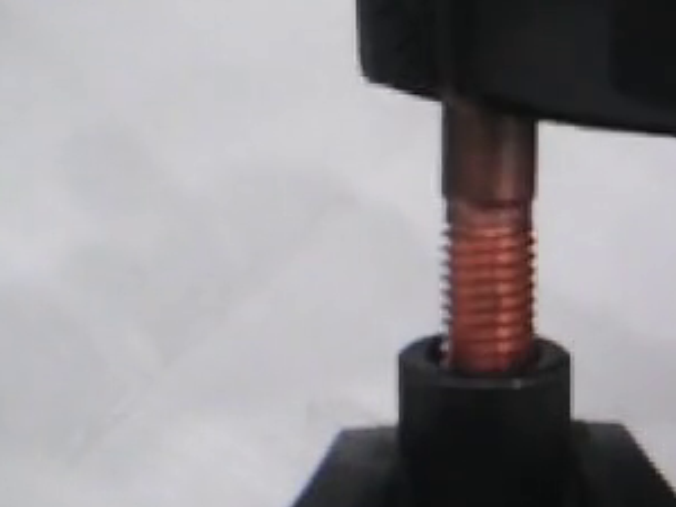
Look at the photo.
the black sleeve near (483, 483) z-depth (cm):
10
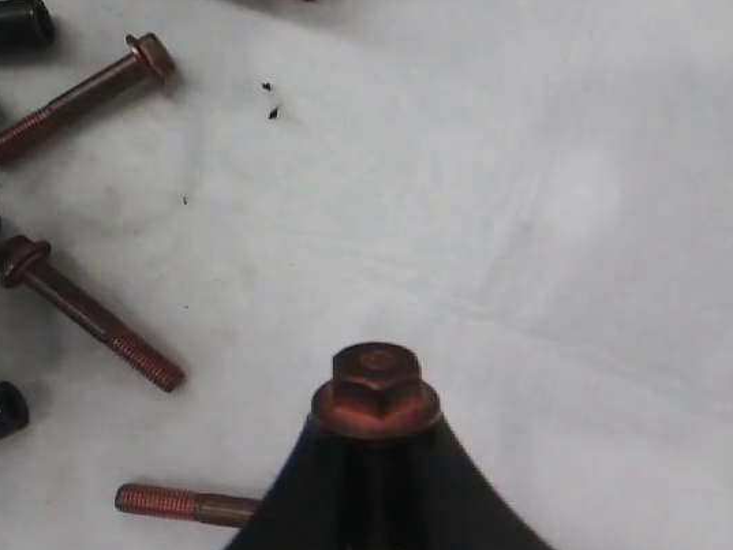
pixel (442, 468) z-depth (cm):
9
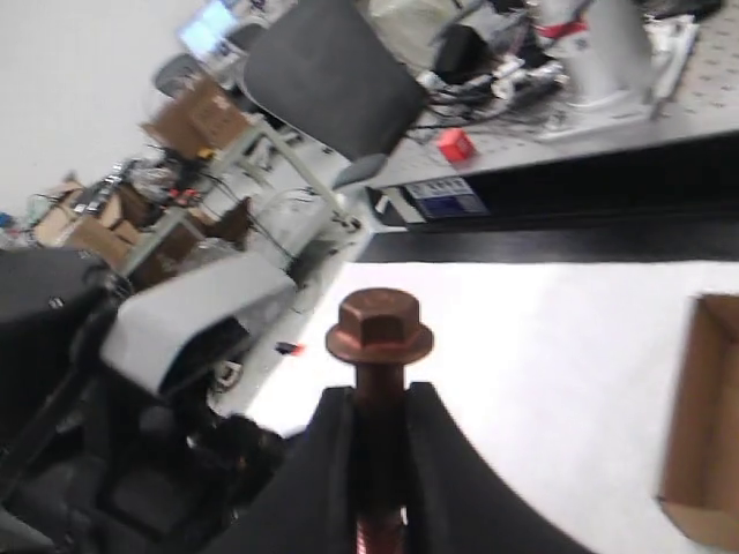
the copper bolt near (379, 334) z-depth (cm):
10
